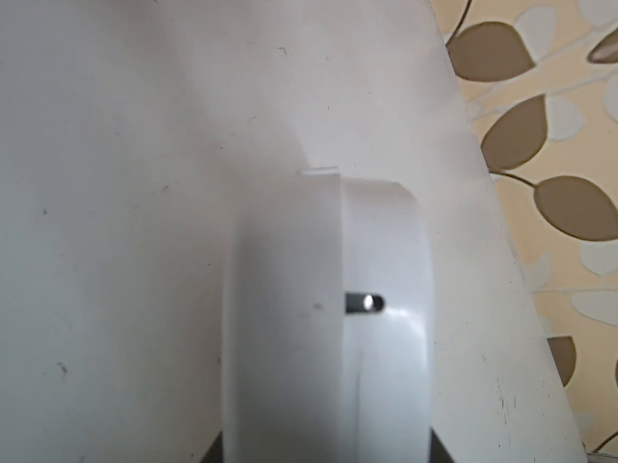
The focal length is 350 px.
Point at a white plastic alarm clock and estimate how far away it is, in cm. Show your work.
Pixel: (326, 330)
Endpoints: (222, 360), (430, 360)
Span in the image = 430 - 222 = 208 px
Real span ≈ 3.8 cm
Depth = focal length * real span / span in the image = 350 * 3.8 / 208 = 6.4 cm
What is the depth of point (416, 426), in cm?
6.5
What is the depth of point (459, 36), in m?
0.459
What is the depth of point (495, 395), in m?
0.372
